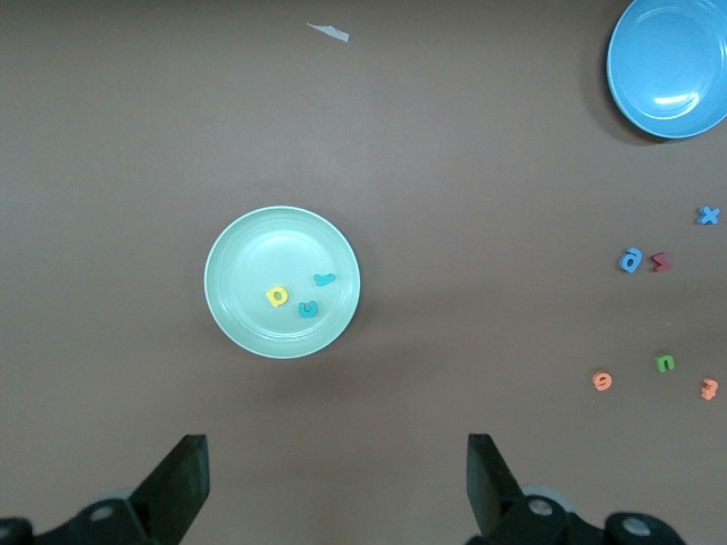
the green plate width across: 19.6 centimetres
